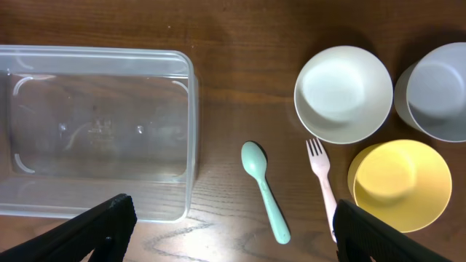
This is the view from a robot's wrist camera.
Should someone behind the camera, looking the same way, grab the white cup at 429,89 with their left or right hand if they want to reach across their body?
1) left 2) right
1

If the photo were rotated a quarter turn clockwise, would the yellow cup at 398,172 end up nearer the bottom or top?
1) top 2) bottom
2

